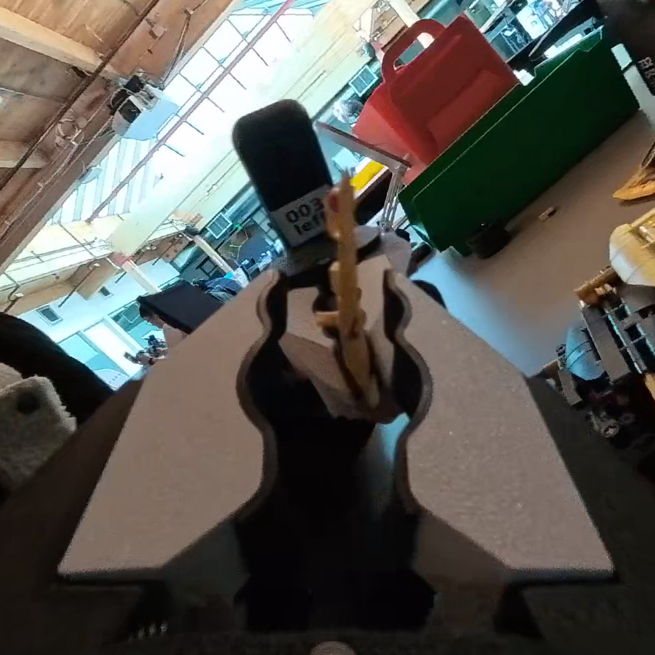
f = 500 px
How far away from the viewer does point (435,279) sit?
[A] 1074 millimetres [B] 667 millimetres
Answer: B
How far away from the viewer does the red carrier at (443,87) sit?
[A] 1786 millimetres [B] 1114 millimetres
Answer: B
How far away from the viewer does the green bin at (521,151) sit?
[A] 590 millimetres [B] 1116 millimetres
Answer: A
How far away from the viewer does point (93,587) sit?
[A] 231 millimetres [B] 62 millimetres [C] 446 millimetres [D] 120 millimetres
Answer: B
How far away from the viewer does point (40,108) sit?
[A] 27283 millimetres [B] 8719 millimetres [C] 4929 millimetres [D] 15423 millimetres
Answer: C
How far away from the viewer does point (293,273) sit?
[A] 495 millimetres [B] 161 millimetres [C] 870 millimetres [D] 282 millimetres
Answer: D
